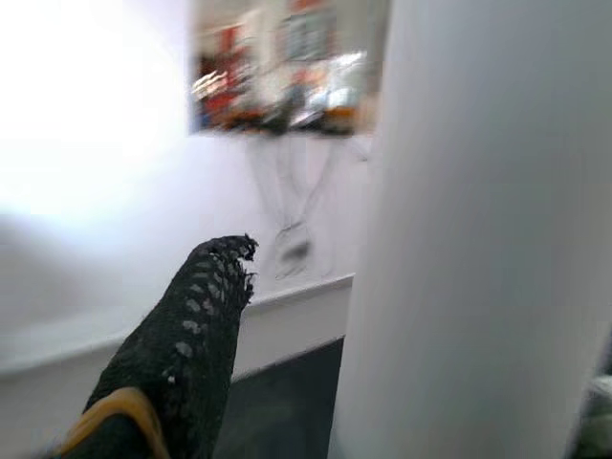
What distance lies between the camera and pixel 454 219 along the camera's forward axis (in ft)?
0.23

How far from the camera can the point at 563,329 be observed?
7.0cm

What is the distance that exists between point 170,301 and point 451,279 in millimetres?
55

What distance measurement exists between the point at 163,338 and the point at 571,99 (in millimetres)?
99

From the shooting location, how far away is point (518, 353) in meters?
0.08

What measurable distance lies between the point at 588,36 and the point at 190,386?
0.11 metres

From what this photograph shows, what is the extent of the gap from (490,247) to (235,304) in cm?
5.3

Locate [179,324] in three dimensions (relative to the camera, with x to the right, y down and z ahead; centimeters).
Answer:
(-2.3, 1.6, 6.7)

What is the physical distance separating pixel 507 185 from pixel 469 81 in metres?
0.04

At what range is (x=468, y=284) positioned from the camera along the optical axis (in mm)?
72

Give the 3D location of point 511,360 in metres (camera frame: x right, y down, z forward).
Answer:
(0.040, 0.026, 0.077)

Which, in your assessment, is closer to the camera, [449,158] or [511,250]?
[511,250]

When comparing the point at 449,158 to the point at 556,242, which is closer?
the point at 556,242

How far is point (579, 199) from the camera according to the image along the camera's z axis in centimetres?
6.4

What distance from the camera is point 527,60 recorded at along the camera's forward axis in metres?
0.09

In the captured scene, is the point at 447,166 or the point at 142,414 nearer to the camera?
the point at 142,414

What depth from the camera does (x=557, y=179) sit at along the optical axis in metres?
0.07

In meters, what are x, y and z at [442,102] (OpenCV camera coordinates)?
(0.033, -0.032, 0.096)

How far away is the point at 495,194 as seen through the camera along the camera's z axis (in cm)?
6.6

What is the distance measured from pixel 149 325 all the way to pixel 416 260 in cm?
5.2

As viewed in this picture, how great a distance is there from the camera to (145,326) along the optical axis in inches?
2.96
